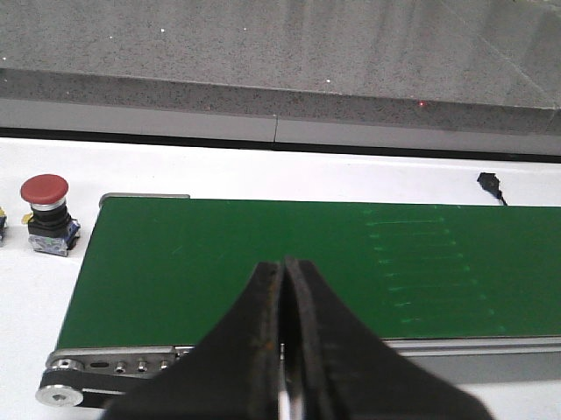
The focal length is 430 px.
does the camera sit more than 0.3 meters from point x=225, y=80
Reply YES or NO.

YES.

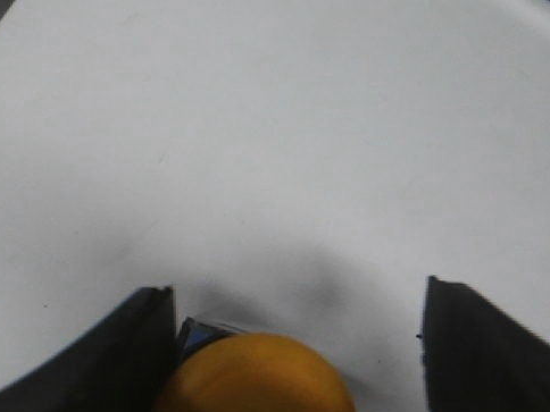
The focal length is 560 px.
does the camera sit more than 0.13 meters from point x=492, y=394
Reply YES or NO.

NO.

